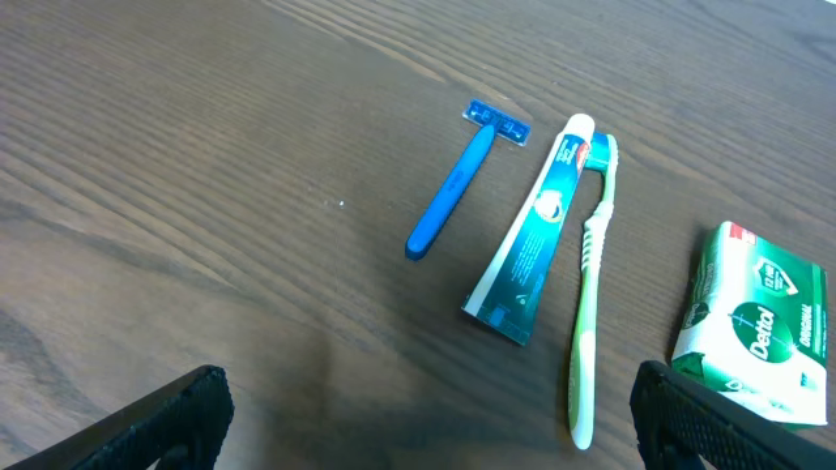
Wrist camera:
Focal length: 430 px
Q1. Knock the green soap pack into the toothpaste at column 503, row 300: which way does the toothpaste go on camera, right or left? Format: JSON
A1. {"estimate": "left"}

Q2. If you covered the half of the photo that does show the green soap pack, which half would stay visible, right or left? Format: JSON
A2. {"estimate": "left"}

